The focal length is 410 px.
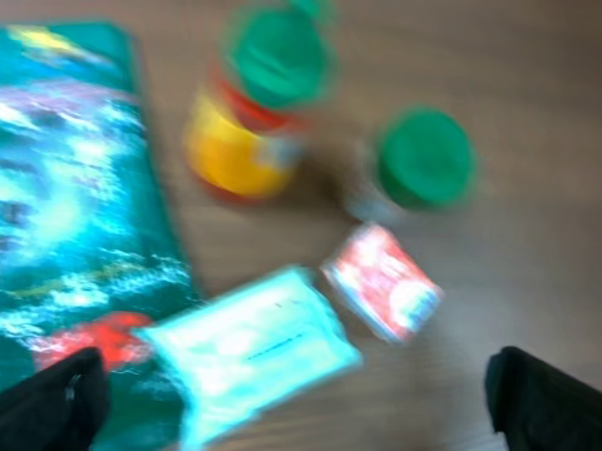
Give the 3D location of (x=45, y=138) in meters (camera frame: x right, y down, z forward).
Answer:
(-0.161, -0.055, 0.256)

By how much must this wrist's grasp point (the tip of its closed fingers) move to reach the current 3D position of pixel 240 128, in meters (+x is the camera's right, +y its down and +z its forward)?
(-0.028, -0.079, 0.096)

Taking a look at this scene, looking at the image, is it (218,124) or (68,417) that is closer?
(68,417)

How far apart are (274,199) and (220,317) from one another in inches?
3.87

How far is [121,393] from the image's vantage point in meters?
0.242

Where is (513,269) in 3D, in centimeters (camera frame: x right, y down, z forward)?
(19.1, 4.0, 36.3)

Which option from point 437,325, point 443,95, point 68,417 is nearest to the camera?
point 68,417

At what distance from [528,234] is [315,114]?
0.749 ft

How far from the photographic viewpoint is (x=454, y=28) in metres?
0.405

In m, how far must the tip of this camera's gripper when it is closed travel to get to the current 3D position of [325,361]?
0.191

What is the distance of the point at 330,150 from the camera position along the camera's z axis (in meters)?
0.334

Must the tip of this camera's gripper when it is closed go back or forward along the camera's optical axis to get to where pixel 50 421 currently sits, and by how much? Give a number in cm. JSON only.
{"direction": "back", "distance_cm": 1.9}

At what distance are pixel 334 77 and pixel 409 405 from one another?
274 millimetres

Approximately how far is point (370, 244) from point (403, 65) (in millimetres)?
183

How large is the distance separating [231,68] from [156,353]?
17.8 cm

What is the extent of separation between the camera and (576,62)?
451 millimetres

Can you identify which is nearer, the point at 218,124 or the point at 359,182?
the point at 218,124

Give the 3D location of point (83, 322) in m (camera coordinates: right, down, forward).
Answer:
(-0.132, 0.059, 0.245)

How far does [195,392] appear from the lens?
0.253 m

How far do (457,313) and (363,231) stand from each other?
0.106 meters

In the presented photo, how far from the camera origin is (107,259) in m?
0.256

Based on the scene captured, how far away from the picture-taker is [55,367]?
0.263ft

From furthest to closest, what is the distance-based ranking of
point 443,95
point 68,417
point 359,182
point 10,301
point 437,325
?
point 443,95 > point 437,325 > point 359,182 > point 10,301 > point 68,417

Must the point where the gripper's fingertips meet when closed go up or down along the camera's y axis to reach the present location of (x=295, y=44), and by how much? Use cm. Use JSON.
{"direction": "up", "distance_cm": 10.3}

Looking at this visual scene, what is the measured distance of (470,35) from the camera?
0.410 meters

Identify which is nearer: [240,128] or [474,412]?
[240,128]

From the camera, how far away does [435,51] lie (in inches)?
15.40
